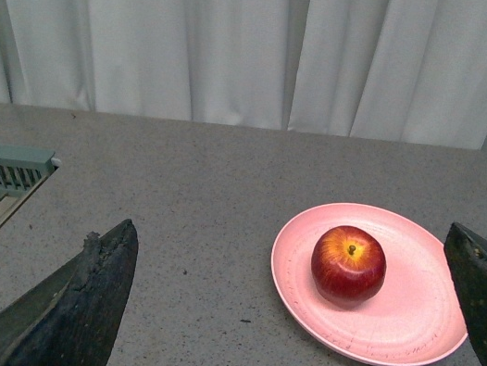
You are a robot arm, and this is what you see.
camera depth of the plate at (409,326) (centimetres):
39.0
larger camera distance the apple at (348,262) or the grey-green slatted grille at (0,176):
grey-green slatted grille
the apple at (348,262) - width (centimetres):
7.7
